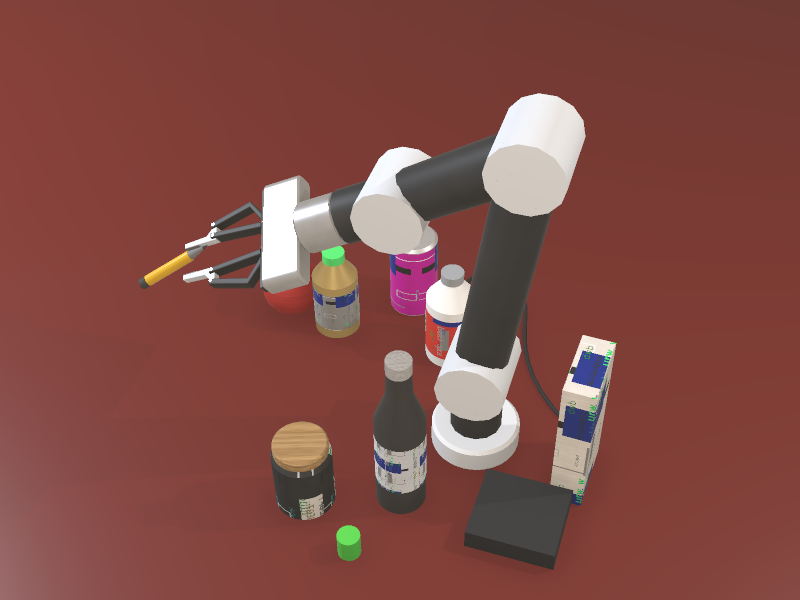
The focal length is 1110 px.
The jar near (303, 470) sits one hundred twenty-five centimetres from the camera.
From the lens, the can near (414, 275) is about one hundred fifty-one centimetres away.
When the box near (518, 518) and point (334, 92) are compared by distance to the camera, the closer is the box near (518, 518).
